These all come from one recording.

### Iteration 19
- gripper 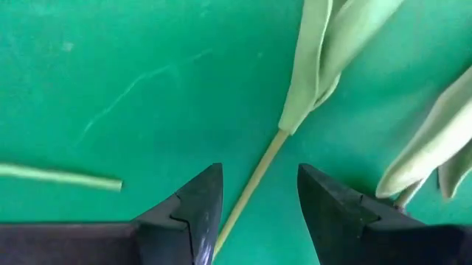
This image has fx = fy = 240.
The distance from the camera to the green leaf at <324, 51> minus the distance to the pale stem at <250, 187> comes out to -4.2 cm.
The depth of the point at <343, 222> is 6.7 cm.

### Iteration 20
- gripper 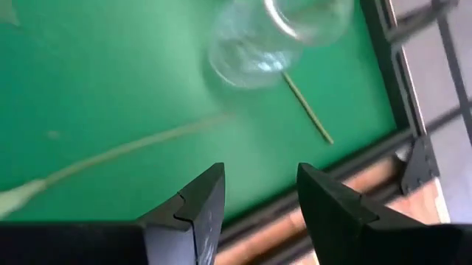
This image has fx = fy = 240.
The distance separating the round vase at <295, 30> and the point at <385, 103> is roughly 14.5 cm.
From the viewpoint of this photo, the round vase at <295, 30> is 25.4 cm away.
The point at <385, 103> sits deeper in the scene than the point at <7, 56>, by 10.1 cm.

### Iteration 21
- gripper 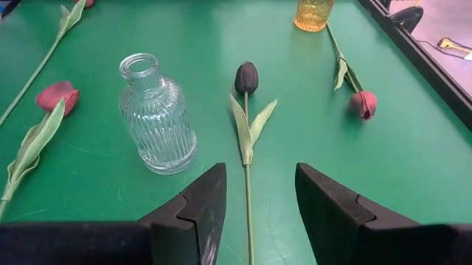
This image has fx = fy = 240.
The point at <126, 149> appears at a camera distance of 28.4 cm.
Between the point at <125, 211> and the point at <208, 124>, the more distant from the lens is the point at <208, 124>.
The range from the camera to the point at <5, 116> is 30.3 cm.
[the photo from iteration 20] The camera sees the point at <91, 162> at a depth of 21.0 cm.

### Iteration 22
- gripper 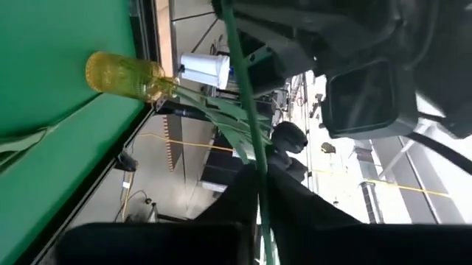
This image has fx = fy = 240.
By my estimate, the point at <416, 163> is 288.2 cm from the camera.
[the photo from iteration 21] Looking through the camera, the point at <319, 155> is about 29.1 cm away.

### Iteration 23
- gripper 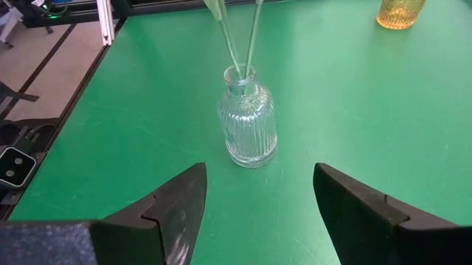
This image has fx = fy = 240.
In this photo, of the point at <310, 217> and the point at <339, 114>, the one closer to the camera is the point at <310, 217>.
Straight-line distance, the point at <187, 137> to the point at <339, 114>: 21.6 cm.
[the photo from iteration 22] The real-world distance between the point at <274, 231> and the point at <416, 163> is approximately 353.3 cm.
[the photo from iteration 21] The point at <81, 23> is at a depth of 44.2 cm.
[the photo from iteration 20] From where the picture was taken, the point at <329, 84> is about 26.9 cm away.
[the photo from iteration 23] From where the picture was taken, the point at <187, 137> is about 34.3 cm away.
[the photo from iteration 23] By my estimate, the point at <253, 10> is 51.8 cm from the camera.
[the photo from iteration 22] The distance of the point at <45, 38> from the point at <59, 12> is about 4.0 cm.
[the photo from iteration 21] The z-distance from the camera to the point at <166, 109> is 20.6 cm.
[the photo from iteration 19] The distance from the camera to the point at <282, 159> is 11.6 cm.
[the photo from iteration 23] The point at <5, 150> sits 30.4 cm from the camera.
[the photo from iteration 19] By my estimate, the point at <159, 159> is 12.0 cm from the camera.
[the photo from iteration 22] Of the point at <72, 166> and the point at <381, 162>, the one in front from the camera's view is the point at <72, 166>.
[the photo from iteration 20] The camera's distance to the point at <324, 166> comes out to 27.3 cm.
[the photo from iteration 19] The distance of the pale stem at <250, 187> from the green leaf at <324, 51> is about 7.5 cm.
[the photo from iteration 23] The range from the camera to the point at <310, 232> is 24.9 cm.
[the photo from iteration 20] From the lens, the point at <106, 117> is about 21.1 cm away.
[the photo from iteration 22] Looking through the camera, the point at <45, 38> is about 27.2 cm away.
